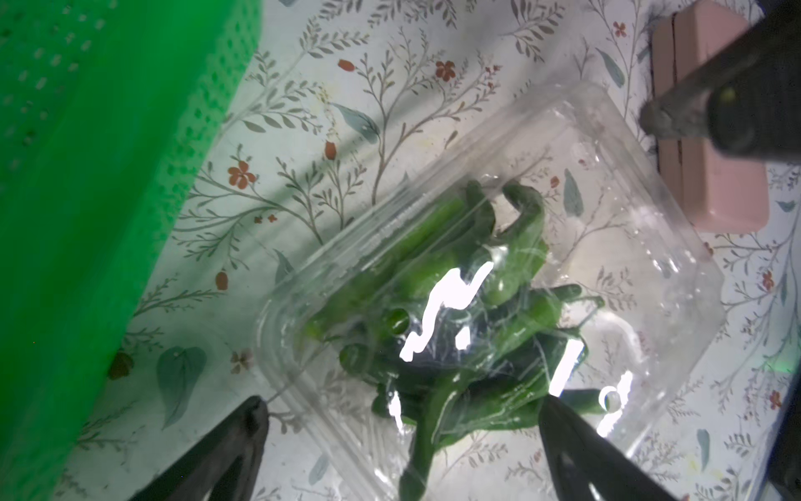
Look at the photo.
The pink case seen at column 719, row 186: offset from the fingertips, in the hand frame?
8.8 inches right, 1.4 inches up, 5.1 inches forward
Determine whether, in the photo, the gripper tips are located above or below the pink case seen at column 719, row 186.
below
